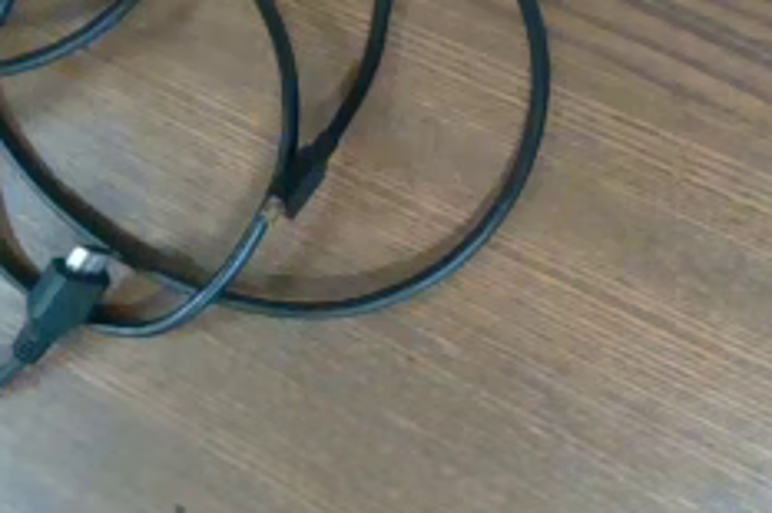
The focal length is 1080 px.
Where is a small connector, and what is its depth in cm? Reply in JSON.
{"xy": [67, 292], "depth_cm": 36.8}
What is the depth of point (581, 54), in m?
0.342
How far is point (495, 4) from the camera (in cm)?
35.0
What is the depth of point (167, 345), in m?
0.369
